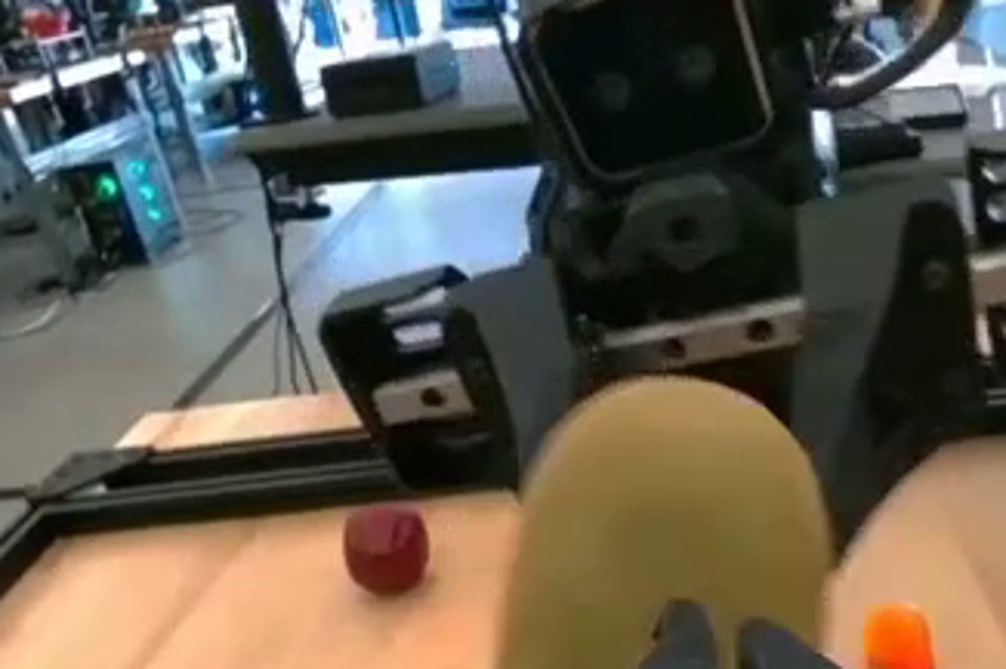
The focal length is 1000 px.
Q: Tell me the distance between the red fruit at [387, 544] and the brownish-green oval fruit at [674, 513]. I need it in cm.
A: Roughly 39.8 centimeters.
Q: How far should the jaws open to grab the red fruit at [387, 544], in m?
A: Roughly 0.040 meters.
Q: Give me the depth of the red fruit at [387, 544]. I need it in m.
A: Roughly 0.504 meters.
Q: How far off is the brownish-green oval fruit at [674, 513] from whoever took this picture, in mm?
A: Roughly 127 millimeters.
